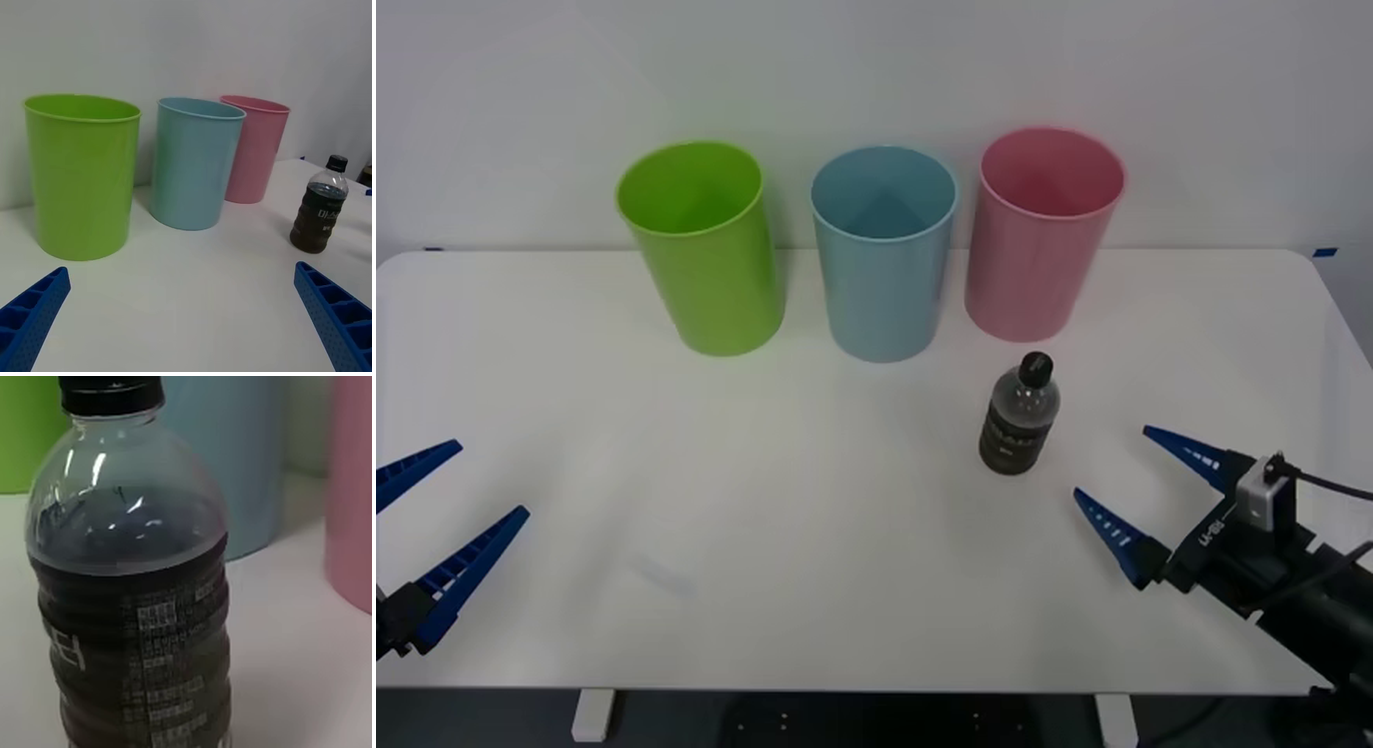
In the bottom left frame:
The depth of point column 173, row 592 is 0.19 m.
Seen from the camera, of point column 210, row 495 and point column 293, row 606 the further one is point column 293, row 606.
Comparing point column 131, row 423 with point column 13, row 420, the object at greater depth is point column 13, row 420.
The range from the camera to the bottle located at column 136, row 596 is 0.19 m.
